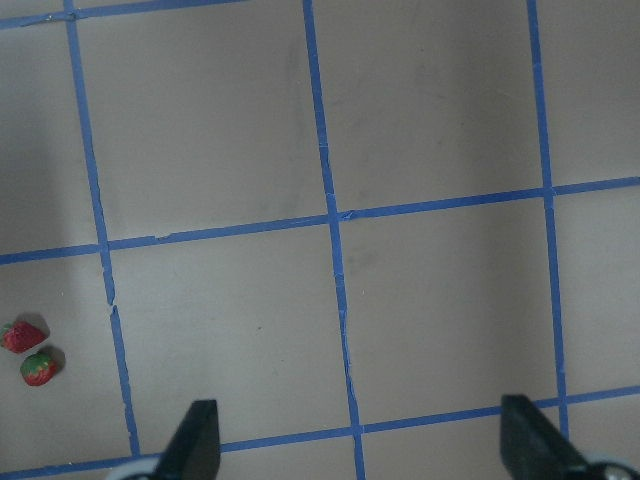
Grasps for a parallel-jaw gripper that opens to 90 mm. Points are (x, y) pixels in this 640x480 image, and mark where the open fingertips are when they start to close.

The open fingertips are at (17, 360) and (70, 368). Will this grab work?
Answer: Yes

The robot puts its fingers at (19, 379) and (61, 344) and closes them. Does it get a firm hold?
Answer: Yes

